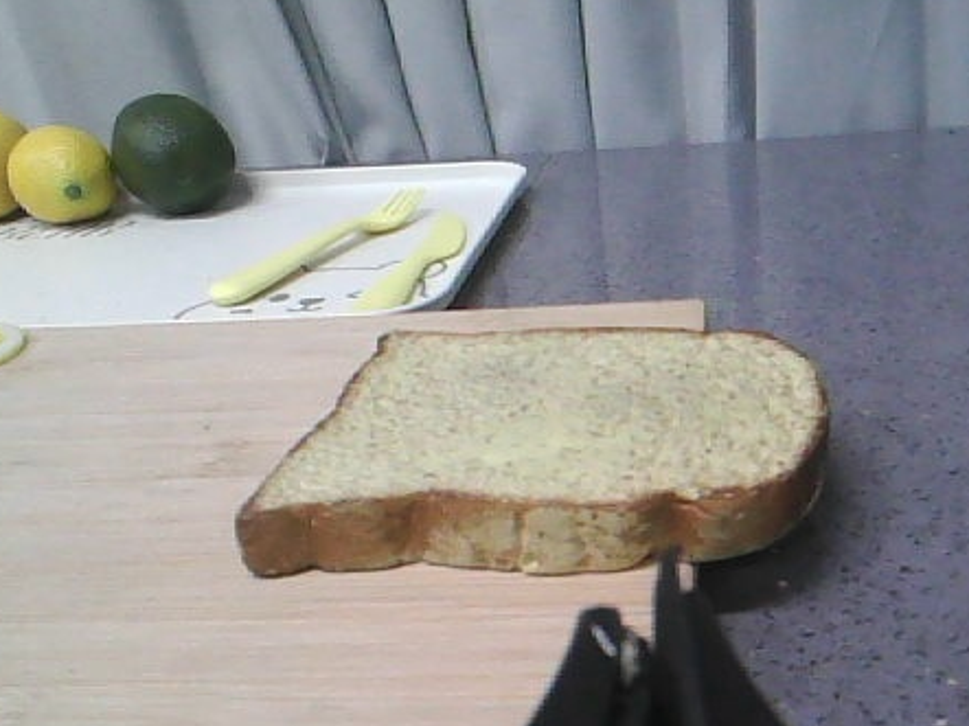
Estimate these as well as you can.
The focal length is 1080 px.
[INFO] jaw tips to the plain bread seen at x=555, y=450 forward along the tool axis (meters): 0.154
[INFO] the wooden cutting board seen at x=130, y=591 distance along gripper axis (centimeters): 13.2
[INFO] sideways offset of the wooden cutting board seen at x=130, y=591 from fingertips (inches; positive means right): -4.9
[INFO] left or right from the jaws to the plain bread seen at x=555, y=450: left
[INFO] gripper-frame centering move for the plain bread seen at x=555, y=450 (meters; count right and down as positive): -0.022, 0.040
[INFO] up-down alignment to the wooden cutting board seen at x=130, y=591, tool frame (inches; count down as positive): 2.7
